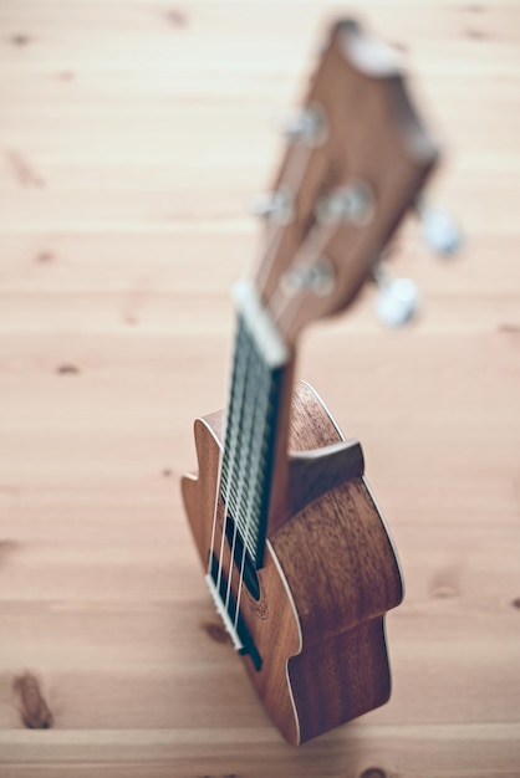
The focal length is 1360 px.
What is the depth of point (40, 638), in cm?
81.1
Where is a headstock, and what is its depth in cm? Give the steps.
Position in the image: (342, 182)
Endpoints: (290, 343), (382, 45)
Span in pixels = sqrt((382 - 290)^2 + (343 - 45)^2) = 312 px
True span ≈ 11.6 cm
Distance = focal length * true span / span in pixels = 1360 * 11.6 / 312 = 50.6 cm
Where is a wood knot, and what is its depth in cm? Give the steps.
Position in the image: (31, 702)
Endpoints: (20, 675), (42, 728)
Span in pixels = sqrt((42 - 20)^2 + (728 - 675)^2) = 57 px
True span ≈ 3.4 cm
Distance = focal length * true span / span in pixels = 1360 * 3.4 / 57 = 81.1 cm
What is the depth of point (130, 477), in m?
0.88
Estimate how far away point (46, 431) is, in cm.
89.9
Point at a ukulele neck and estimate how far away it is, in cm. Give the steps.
Position in the image: (255, 423)
Endpoints: (255, 288), (255, 567)
Span in pixels = 567 - 288 = 279 px
True span ≈ 12.6 cm
Distance = focal length * true span / span in pixels = 1360 * 12.6 / 279 = 61.4 cm
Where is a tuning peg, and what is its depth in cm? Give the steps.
Position in the image: (396, 298)
Endpoints: (380, 264), (404, 323)
Span in pixels = sqrt((404 - 380)^2 + (323 - 264)^2) = 64 px
True span ≈ 2.4 cm
Distance = focal length * true span / span in pixels = 1360 * 2.4 / 64 = 51.0 cm
